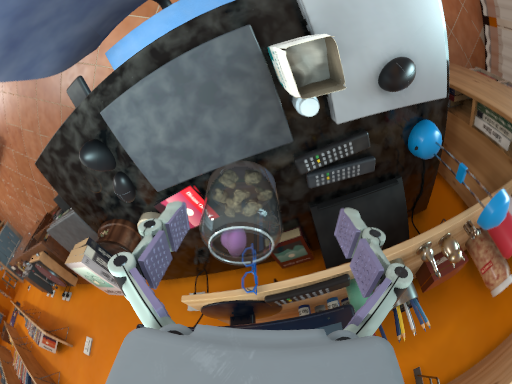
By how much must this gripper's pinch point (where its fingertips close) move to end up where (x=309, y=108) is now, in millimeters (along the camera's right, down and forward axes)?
(91, -168, 196)

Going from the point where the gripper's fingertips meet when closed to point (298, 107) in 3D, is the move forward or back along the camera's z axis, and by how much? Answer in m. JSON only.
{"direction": "forward", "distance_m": 0.208}

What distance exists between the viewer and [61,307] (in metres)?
0.97

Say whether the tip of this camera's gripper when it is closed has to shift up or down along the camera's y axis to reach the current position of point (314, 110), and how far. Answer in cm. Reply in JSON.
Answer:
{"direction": "up", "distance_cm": 16.5}

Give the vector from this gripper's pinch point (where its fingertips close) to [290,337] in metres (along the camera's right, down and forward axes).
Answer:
(0.005, 0.022, -0.093)

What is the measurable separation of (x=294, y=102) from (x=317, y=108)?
0.153ft

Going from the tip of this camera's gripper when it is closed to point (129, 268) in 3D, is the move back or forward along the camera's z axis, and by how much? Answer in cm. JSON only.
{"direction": "back", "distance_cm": 6.3}

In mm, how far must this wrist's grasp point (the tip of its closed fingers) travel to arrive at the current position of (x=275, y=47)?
218

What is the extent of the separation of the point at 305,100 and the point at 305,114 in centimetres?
2.7

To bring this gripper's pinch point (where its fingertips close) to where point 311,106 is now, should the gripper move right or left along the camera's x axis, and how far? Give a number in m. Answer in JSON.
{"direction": "right", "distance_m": 0.094}

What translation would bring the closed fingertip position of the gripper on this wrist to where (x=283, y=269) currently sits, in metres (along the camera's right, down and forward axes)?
(0.100, 0.277, 0.595)

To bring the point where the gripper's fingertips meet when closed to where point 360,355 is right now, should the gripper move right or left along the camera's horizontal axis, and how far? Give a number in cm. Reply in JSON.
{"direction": "right", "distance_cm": 2.1}

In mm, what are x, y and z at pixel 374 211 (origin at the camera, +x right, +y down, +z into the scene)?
(347, 57, 525)

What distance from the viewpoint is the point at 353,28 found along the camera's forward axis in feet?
0.80

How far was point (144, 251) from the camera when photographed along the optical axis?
0.09 meters

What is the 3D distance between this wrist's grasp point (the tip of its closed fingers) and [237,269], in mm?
739

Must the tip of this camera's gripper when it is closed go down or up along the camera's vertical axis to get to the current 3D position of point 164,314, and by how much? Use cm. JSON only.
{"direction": "down", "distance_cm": 2.8}

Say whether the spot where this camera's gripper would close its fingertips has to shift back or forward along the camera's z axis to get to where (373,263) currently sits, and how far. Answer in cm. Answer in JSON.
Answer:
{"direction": "back", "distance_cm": 5.5}

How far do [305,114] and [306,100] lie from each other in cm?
2.7

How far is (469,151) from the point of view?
456 millimetres
